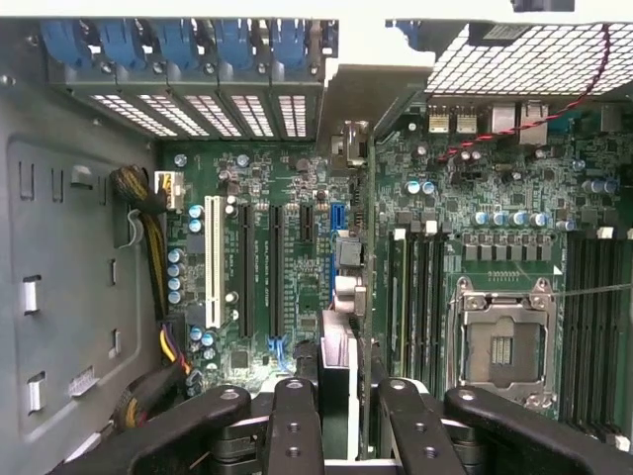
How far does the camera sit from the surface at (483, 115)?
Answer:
I'd estimate 24.8cm.
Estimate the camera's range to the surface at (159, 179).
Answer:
About 23.6cm.
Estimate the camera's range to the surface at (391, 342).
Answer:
Somewhere near 26.5cm.
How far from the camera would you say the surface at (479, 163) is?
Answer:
Maybe 26.2cm.
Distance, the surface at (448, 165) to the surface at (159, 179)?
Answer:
Just about 18.7cm.
